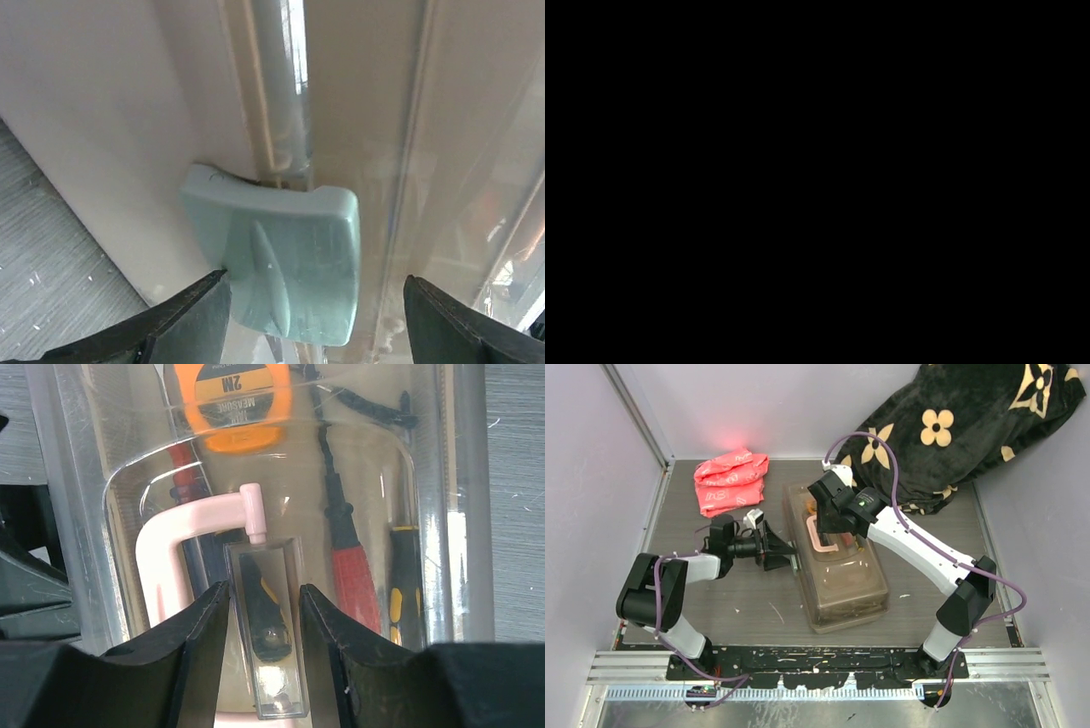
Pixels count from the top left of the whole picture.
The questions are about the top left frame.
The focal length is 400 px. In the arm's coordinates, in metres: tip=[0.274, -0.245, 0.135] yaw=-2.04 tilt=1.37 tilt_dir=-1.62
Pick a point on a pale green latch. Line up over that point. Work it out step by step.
Pale green latch: pixel (288, 257)
Spot straight below the gripper: (43, 243)
Offset right in the picture ~ -0.018 m (as if seen from straight overhead; perspective puts the point's pixel right of the landing spot)
Offset up in the picture ~ 0.020 m (as if seen from straight overhead; perspective puts the point's pixel below the landing spot)
Picture right, in the arm's axes = (cos(yaw), sin(yaw)) = (cos(-2.04), sin(-2.04)) = (-0.452, -0.892)
Picture up, in the arm's axes = (-sin(yaw), cos(yaw)) = (0.892, -0.452)
Move = offset right * picture right + offset up * picture up = -0.018 * (-0.452, -0.892) + 0.020 * (0.892, -0.452) = (0.026, 0.007) m
Target = tip + move = (0.274, -0.245) + (0.026, 0.007) = (0.300, -0.238) m
Length of the move = sqrt(0.026**2 + 0.007**2) = 0.027 m
Lined up to begin with (within 0.02 m)? 0.027 >= 0.02, so no
